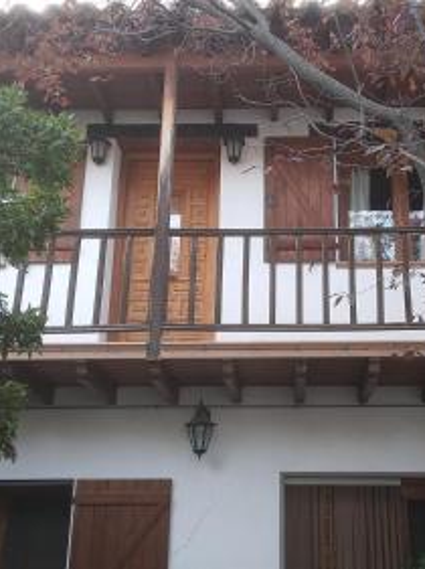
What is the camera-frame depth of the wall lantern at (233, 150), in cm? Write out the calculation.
Opposite edges: (233, 133), (233, 164)
Real span parallel to the image plane ≈ 29.7 cm
Span in the image = 164 - 133 = 31 px
Focal length ≈ 820 px
Distance = focal length × real span / span in the image = 820 × 29.7 / 31 = 785.6 cm
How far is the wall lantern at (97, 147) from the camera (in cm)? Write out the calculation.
Opposite edges: (93, 124), (100, 165)
Real span parallel to the image plane ≈ 39.6 cm
Span in the image = √((100 - 93)² + (165 - 124)²) = 42 px
Distance = focal length × real span / span in the image = 820 × 39.6 / 42 = 773.1 cm
